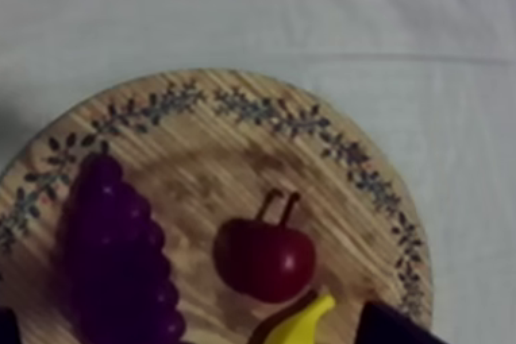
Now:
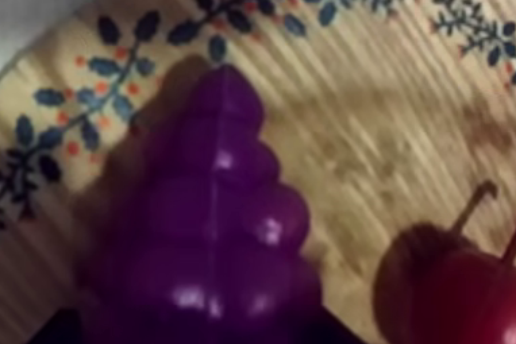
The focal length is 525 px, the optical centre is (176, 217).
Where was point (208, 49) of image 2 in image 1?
[100, 146]
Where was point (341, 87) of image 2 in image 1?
[169, 154]
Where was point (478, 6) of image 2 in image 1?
[243, 94]
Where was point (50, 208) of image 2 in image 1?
[37, 230]
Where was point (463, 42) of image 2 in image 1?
[236, 116]
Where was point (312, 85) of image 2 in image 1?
[154, 155]
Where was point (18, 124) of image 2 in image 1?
[17, 191]
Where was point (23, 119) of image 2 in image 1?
[19, 189]
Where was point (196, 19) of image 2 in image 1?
[93, 133]
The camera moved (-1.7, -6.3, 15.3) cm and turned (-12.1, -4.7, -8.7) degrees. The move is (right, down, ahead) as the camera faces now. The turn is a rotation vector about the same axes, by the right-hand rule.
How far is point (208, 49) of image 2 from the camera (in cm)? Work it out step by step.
Match in image 1: (100, 146)
Lens distortion: too large to triangulate
Depth ≈ 13.8 cm
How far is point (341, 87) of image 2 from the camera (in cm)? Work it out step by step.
Match in image 1: (169, 154)
Lens distortion: too large to triangulate
Depth ≈ 14.9 cm
